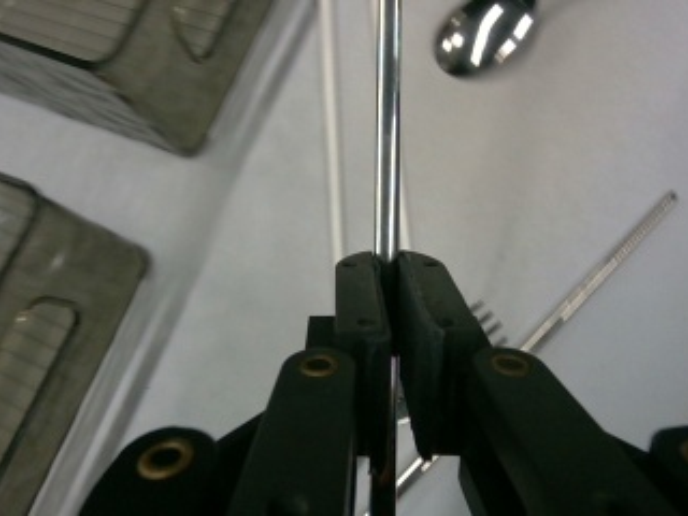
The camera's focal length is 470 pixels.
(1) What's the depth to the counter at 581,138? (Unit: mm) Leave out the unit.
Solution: 211
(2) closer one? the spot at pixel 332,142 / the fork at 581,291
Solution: fork at 581,291
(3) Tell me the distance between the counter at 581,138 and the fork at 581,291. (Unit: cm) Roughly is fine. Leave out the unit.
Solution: 7
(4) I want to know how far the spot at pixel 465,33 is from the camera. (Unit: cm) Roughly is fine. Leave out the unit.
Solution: 23
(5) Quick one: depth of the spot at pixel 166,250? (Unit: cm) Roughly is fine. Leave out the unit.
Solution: 23
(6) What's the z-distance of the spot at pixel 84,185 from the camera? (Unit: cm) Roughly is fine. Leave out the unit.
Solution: 25
